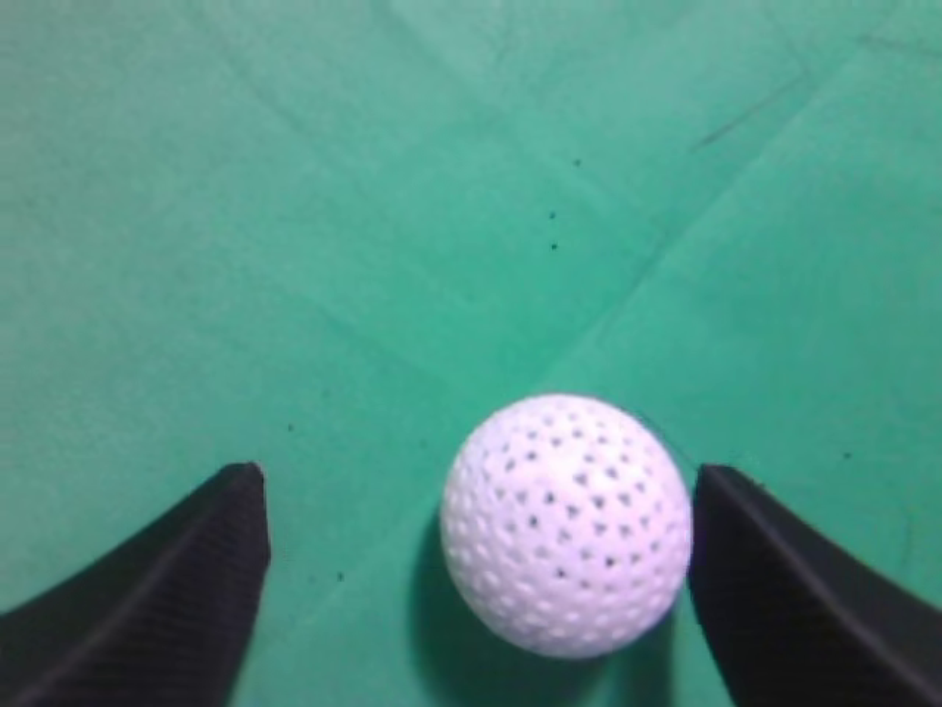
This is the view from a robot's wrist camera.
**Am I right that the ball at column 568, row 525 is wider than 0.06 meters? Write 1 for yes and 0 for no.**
0

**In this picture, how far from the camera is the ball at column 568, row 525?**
Approx. 10.1 centimeters

